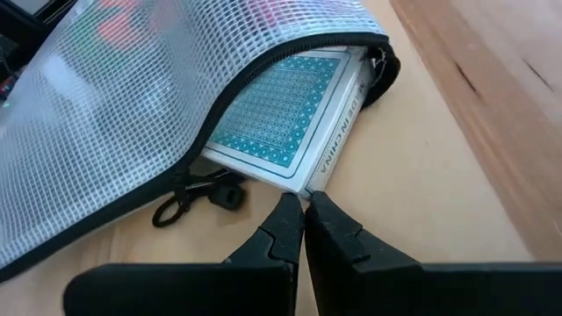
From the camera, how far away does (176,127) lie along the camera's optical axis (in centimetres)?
13.1

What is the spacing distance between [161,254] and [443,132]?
0.15 meters

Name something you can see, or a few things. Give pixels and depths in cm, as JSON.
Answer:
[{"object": "card pack", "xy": [285, 124], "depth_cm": 11.5}]

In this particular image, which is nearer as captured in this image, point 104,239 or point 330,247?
point 330,247

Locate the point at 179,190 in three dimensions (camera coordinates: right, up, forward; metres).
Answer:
(-0.050, -0.016, 0.143)

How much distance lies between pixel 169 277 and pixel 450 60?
0.453ft

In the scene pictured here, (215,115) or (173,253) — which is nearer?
(215,115)

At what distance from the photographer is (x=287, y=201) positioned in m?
0.09

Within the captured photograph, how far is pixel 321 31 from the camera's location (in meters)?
0.10

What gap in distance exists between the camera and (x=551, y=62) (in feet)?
0.34

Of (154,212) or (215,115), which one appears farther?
(154,212)

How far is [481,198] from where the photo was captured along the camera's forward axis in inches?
3.84

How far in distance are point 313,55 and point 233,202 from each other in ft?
0.25

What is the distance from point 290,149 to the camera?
0.11 metres

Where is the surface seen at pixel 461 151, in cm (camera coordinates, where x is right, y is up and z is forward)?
(6.9, 0.3, 10.7)

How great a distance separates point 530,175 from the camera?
9.4 centimetres

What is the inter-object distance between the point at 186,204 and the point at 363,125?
0.10 metres

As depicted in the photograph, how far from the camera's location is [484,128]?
0.11 metres
